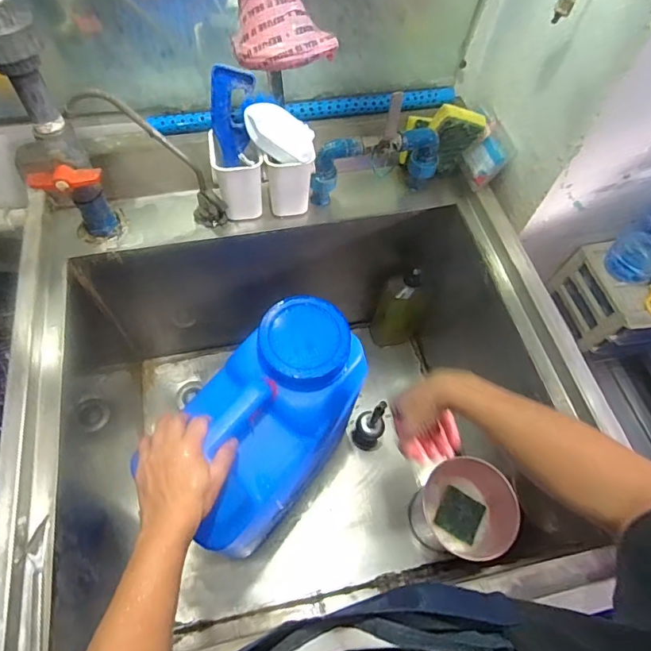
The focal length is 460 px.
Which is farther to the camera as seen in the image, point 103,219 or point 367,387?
point 367,387

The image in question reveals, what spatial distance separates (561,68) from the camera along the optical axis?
600mm

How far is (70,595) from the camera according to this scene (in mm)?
526

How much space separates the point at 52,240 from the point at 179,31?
361 millimetres

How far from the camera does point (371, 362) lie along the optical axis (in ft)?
3.649

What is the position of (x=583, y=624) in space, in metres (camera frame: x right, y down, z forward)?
(0.162, 0.188, 0.303)

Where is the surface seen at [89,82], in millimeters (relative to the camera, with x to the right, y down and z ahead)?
(-350, -359, 662)

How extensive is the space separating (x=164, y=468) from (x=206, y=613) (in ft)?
1.652

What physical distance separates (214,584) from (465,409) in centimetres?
60.9

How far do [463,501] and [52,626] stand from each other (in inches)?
25.41

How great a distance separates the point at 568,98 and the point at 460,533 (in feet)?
2.290

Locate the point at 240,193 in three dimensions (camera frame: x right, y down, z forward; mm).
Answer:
(-127, -196, 673)

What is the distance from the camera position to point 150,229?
0.718m

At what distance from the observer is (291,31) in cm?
28.6

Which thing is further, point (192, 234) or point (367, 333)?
point (367, 333)

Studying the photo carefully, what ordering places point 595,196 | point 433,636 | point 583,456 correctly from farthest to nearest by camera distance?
point 595,196 → point 583,456 → point 433,636

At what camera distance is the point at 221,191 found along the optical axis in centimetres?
67.3

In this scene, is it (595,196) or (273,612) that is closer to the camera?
(595,196)

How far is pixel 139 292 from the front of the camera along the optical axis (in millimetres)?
1087

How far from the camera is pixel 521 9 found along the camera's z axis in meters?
0.637

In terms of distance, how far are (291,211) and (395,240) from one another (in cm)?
29.5

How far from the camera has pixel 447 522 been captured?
832 millimetres

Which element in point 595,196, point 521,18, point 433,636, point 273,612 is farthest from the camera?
point 273,612
